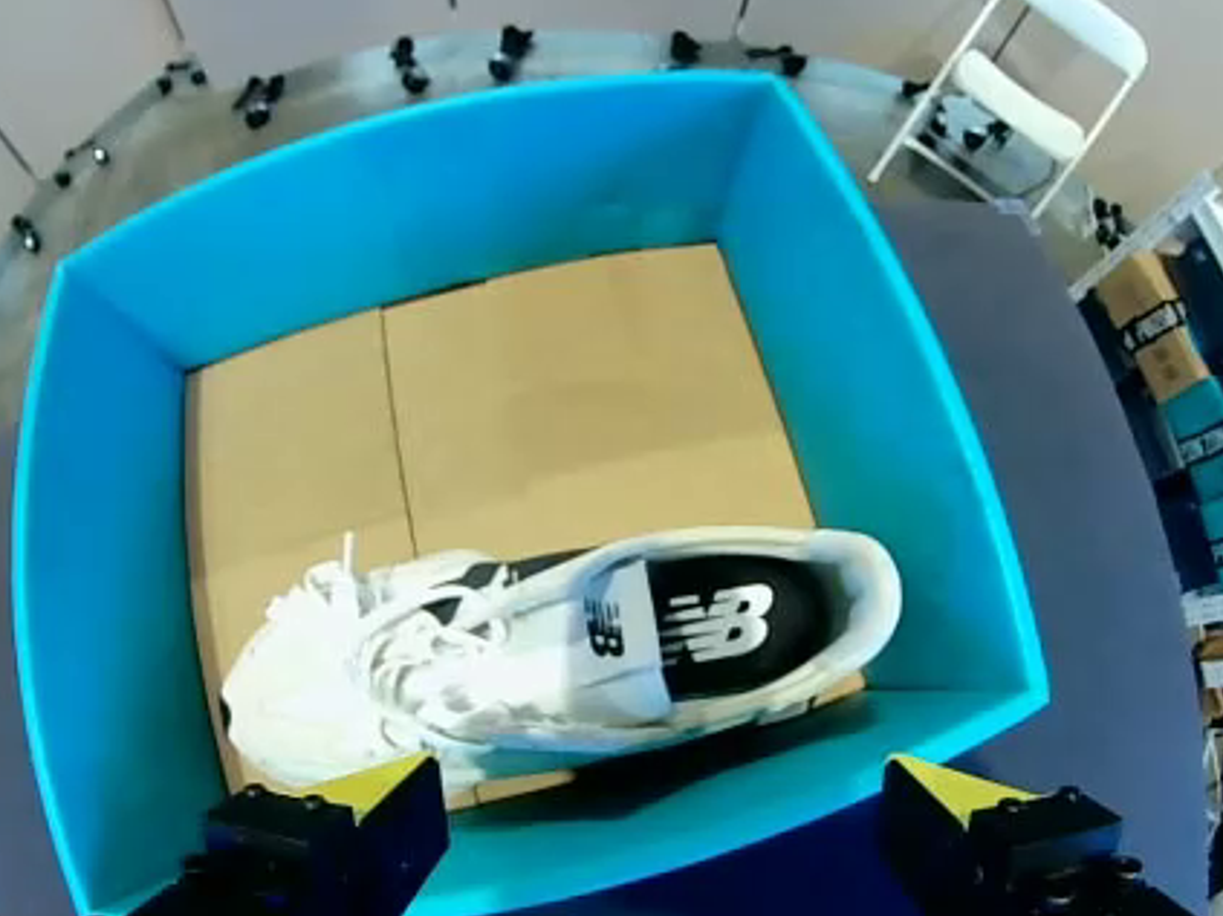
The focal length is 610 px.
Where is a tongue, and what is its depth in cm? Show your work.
Position in the image: (582, 654)
Opposite edges: (568, 598), (591, 721)
Size in pixels = sqrt((591 - 568)**2 + (721 - 598)**2) = 125 px
True size ~ 4.0 cm
Depth = focal length * true size / size in pixels = 610 * 4.0 / 125 = 19.5 cm
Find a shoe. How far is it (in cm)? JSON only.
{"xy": [409, 671], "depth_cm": 20.1}
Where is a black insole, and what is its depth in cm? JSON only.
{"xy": [744, 619], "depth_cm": 26.3}
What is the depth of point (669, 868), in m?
0.153
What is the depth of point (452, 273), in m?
0.312
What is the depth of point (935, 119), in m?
1.518
